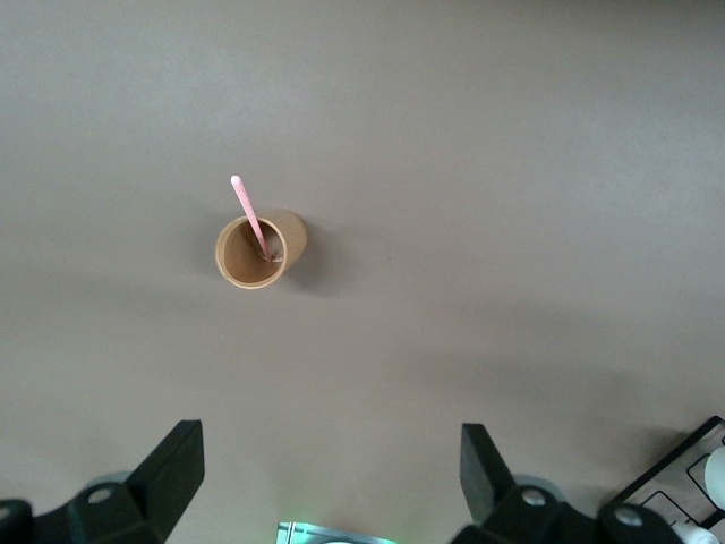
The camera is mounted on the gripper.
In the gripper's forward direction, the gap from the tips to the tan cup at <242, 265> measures 0.35 meters.
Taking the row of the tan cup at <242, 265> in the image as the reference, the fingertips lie below it.
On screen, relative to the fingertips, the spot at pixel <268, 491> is lower.
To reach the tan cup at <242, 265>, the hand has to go left.
